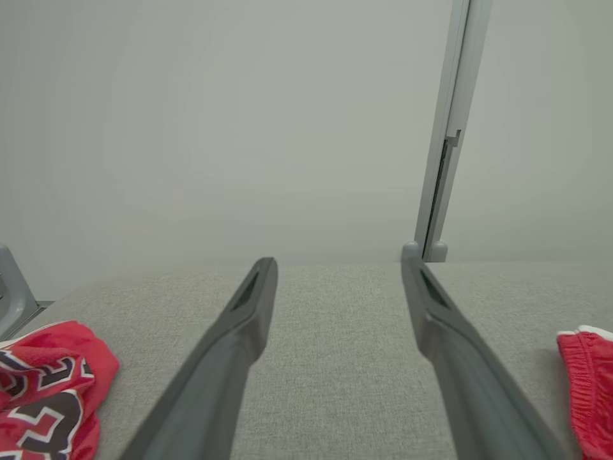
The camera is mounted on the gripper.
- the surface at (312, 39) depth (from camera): 57.6 cm
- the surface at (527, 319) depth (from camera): 29.5 cm
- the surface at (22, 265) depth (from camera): 80.1 cm
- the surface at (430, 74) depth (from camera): 58.9 cm
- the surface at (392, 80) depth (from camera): 59.6 cm
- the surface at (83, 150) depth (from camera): 67.6 cm
